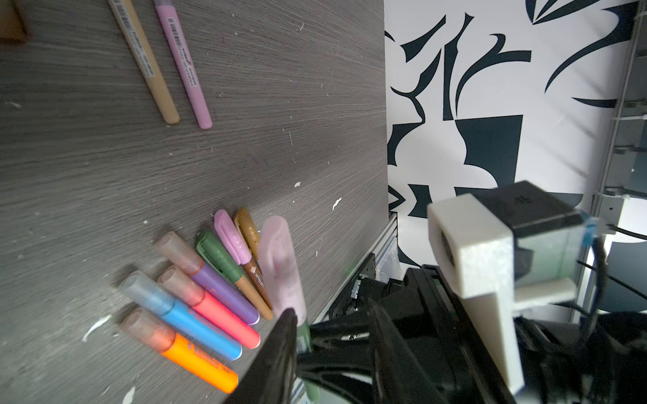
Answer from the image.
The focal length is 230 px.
The fingertips would draw even with the pale pink plastic pen cap located at <172, 246> after a forward move of 7.4 centimetres.
The fingertips would draw even with the smooth pale pink cap located at <232, 240> after a forward move of 11.1 centimetres.
The fingertips would draw even with the tan pen located at <145, 49> after a forward move of 11.6 centimetres.
